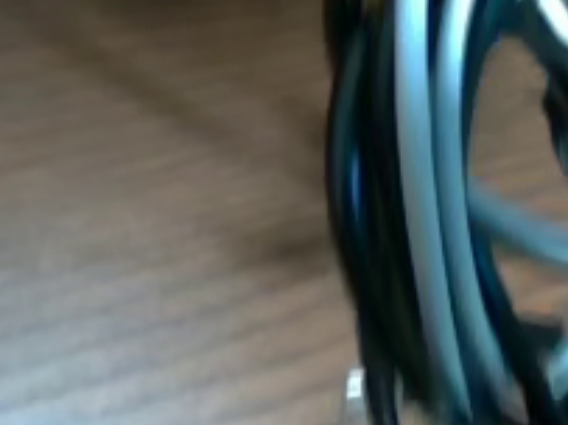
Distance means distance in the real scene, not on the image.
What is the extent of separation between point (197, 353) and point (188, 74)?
0.223ft

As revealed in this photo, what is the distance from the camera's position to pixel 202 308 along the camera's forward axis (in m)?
0.23

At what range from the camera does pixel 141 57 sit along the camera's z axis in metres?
0.22

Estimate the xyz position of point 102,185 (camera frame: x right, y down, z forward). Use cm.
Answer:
(-4.0, -0.6, 22.0)

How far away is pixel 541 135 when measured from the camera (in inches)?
10.64

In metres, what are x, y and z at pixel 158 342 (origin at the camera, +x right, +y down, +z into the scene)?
(-0.028, 0.031, 0.226)

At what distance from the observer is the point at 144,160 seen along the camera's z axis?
224mm

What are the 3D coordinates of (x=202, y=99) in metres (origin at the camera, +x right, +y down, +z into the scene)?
(-0.018, -0.028, 0.229)

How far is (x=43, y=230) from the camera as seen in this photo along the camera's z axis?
0.708ft

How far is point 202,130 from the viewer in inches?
9.02

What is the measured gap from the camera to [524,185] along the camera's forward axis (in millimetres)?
268

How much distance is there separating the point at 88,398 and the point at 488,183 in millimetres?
122

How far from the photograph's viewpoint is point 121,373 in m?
0.22

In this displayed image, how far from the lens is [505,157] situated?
26.5cm
